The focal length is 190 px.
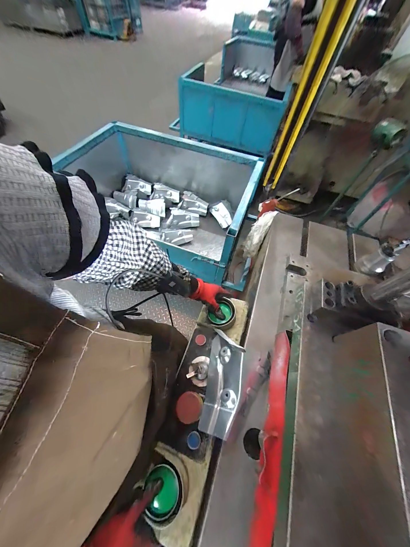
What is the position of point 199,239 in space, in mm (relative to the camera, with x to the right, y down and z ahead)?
(-35, -228, 1241)

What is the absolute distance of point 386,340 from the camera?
280mm

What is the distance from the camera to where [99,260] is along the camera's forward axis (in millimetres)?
247

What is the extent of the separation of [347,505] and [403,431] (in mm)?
120

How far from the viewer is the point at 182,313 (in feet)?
4.306

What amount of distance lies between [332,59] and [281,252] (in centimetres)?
53.1

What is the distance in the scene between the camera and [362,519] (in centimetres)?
22.3

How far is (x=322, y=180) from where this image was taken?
222.2cm

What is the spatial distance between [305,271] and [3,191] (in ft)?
2.135

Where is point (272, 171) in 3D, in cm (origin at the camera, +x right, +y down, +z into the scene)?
(26.2, -39.6, 72.5)

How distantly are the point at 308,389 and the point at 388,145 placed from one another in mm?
1922

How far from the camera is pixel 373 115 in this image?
5.532 ft

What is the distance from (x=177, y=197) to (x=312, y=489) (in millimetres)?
1433

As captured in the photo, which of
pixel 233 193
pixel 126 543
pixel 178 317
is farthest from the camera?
pixel 233 193

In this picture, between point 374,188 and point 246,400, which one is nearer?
point 246,400

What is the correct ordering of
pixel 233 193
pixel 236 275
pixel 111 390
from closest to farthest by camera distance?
pixel 111 390 < pixel 233 193 < pixel 236 275

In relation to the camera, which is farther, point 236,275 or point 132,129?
point 236,275

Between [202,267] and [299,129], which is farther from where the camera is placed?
[202,267]

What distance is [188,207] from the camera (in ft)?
4.323

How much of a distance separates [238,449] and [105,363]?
0.374 metres

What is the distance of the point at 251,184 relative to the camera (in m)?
0.938

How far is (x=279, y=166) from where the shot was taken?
708 millimetres

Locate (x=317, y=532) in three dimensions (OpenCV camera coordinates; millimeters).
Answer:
(145, 333, 240)
